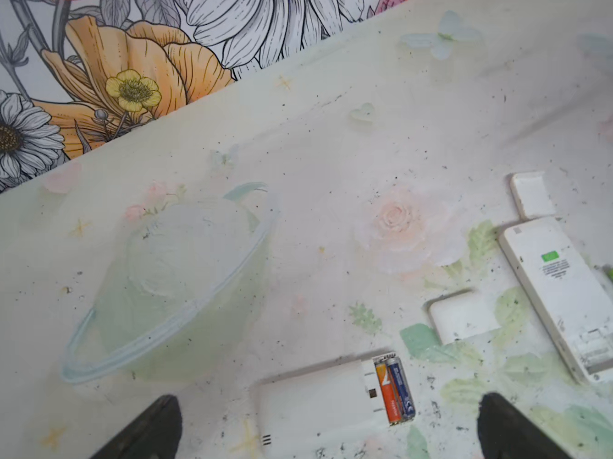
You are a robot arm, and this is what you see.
<question>gripper too close to the orange-red battery at pixel (388, 392). which way should it move sideways, left or right?</question>
<answer>Left</answer>
<question>What displacement of the orange-red battery at pixel (388, 392), in camera-frame left/right, up/down and forward/back, would make it coincide with the small white remote control at pixel (316, 404)?</question>
<answer>2.4 inches left / 0.4 inches down / 0.2 inches forward</answer>
